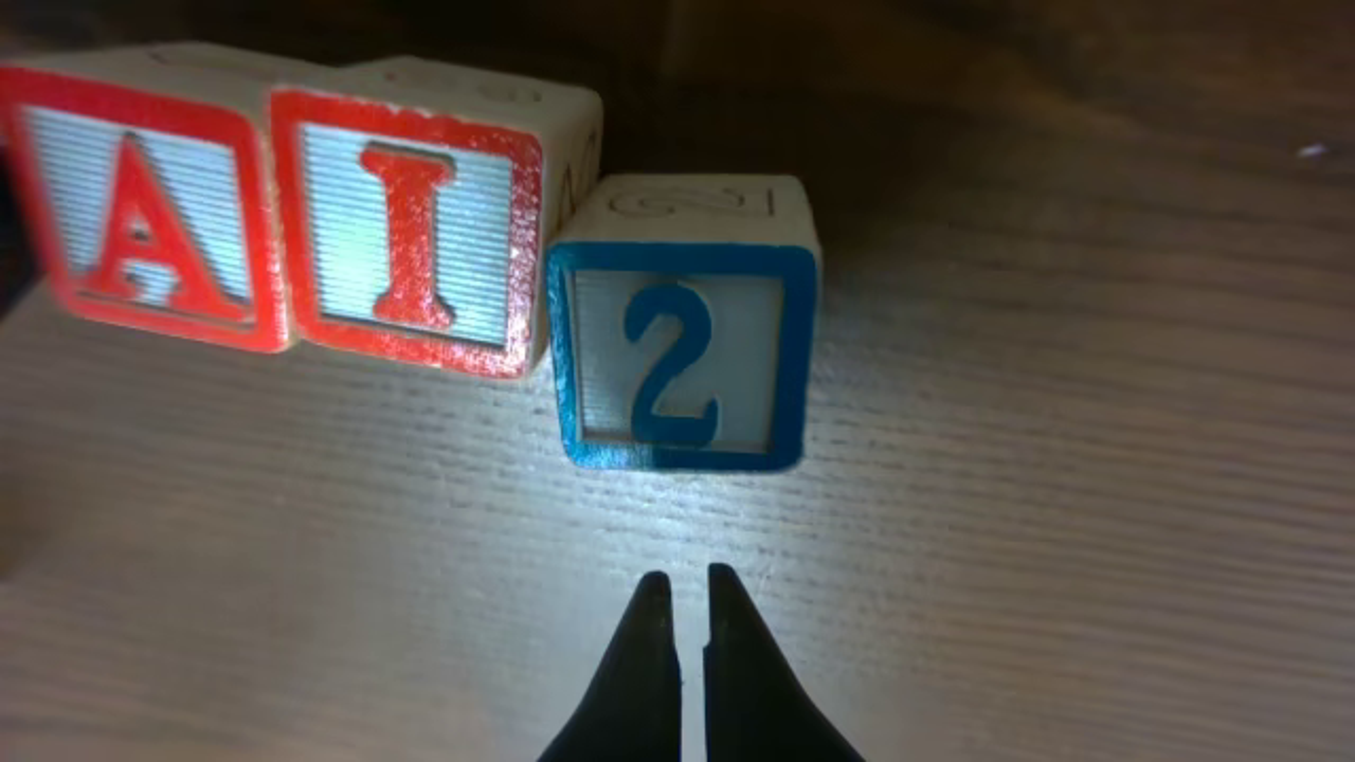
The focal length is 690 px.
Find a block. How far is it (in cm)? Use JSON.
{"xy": [684, 252], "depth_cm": 7.2}
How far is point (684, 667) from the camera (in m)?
0.149
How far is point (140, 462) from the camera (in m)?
0.135
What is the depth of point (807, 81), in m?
0.090
